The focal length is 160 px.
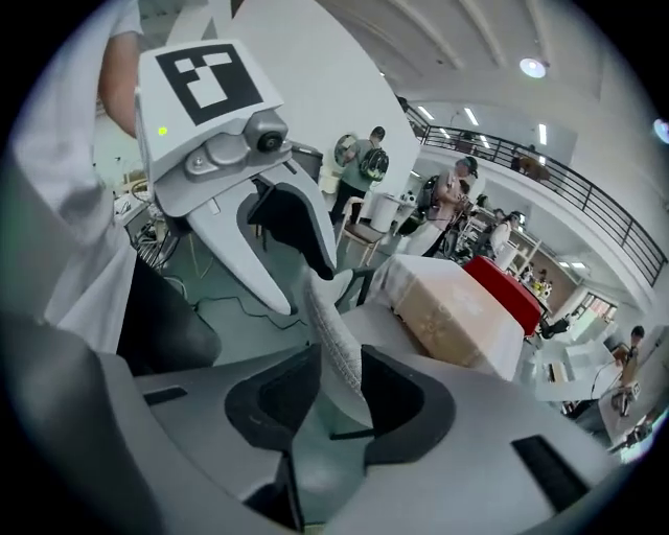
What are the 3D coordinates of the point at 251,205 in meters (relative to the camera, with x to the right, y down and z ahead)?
(-0.059, -0.043, 0.096)

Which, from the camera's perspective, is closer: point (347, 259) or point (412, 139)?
point (347, 259)

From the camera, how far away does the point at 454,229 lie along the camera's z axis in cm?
224.8

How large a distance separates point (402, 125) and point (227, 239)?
152.66 inches

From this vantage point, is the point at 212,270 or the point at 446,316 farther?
the point at 212,270

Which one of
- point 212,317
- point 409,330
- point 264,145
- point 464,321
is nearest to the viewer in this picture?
point 264,145

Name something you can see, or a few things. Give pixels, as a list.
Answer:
- backrest (336,335)

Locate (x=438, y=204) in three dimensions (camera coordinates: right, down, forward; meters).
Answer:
(1.050, -0.661, 1.417)

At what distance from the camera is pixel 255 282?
0.319 feet

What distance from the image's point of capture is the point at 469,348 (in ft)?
1.17

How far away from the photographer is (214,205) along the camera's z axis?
7.9cm

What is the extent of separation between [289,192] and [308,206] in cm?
2.0

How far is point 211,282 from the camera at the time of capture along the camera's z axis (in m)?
1.00

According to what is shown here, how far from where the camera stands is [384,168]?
208.4cm

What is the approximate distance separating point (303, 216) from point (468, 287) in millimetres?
899

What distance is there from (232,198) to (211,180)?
0.02m

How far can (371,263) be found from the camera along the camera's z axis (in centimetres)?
208.8

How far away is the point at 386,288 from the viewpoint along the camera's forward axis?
0.71 meters
